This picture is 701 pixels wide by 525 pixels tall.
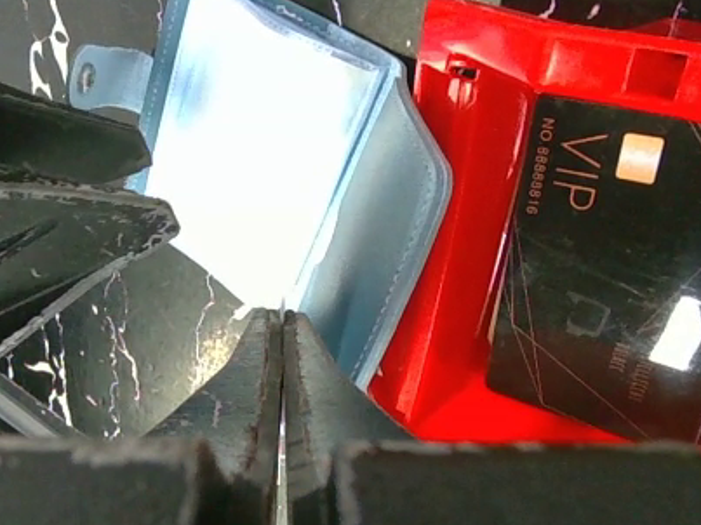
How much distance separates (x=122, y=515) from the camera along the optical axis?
0.032 metres

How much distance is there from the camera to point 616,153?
167 mm

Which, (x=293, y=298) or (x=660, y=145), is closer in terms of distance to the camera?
(x=660, y=145)

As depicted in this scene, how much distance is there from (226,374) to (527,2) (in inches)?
5.11

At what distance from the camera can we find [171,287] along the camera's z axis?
27.8 centimetres

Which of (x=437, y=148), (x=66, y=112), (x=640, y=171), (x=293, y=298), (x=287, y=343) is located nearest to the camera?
(x=287, y=343)

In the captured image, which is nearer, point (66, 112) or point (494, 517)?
point (494, 517)

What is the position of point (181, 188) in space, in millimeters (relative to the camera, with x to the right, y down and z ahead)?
(-63, -27, 247)

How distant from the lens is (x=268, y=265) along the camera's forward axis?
240 mm

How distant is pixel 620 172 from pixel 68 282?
0.146 meters

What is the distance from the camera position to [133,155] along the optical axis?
0.709 ft

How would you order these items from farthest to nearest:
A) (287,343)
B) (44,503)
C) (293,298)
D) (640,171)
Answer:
(293,298), (640,171), (287,343), (44,503)

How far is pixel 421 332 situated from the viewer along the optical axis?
0.544ft

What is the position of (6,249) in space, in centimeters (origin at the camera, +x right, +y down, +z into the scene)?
(-8.8, -0.3, 16.6)

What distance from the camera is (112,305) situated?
0.301m

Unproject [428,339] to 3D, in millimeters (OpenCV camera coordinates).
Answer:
(18, 19, 167)

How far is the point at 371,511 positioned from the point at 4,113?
19.5 centimetres

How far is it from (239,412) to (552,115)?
117 mm

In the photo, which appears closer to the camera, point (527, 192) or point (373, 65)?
point (527, 192)

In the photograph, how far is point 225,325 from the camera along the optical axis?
0.885 ft

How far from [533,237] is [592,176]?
0.022 m

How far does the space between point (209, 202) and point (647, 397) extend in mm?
152

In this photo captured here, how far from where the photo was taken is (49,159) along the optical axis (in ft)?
0.669
